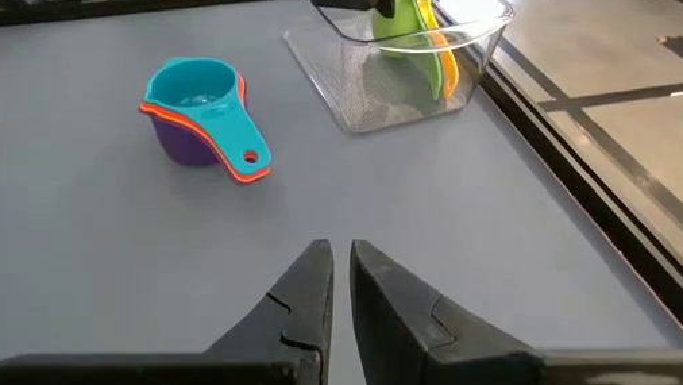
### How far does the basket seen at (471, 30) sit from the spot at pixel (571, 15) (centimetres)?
276.2 cm

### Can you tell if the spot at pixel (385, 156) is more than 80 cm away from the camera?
No.

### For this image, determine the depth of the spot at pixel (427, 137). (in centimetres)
Depth: 44.8 cm.

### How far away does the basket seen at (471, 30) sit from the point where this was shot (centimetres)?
The camera is 38.2 cm from the basket seen at (471, 30).

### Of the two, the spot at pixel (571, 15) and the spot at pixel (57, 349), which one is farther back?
The spot at pixel (571, 15) is more distant.

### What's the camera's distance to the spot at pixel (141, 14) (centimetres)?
It's 59.7 cm away.

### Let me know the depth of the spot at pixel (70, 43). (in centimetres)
53.1 cm.

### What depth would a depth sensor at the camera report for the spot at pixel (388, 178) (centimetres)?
Around 40.2 cm.

